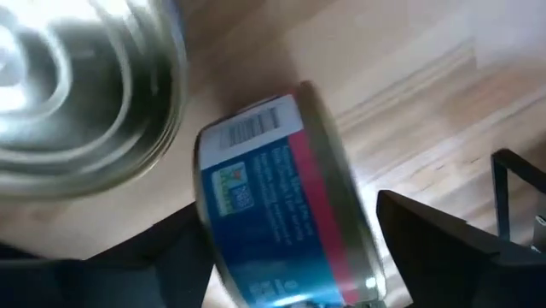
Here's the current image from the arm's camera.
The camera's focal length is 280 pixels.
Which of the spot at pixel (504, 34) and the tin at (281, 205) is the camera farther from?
the spot at pixel (504, 34)
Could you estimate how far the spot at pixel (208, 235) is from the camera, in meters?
0.078 m
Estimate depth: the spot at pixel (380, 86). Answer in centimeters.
15.1 cm
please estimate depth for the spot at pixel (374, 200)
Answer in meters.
0.217 m
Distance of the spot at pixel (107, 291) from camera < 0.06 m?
yes
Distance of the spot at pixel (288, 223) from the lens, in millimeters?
74 mm
